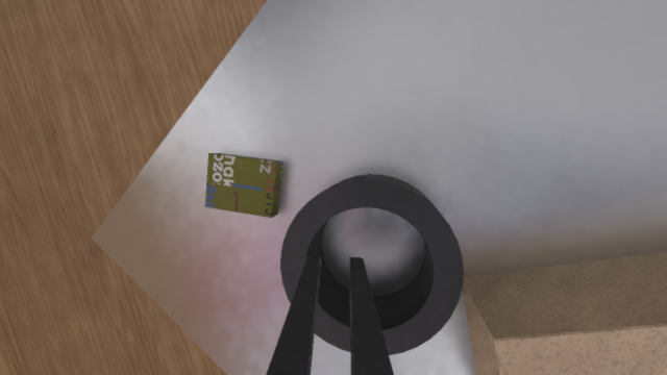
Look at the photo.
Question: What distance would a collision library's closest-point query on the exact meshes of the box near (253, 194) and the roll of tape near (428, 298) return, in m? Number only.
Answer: 0.021

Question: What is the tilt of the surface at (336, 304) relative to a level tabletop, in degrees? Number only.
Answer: 90

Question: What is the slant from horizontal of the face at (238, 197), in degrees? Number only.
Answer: 0

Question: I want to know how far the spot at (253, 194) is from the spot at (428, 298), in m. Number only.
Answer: 0.136

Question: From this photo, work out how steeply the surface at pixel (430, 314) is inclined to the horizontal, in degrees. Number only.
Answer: 0

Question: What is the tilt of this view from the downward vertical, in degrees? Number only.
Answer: 12

